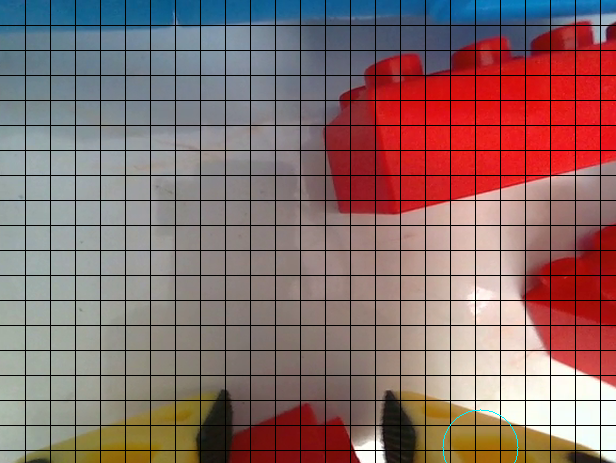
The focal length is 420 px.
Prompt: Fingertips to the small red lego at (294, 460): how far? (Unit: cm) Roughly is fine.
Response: Distance from the claw tips to the small red lego at (294, 460) is estimated at 2 cm.

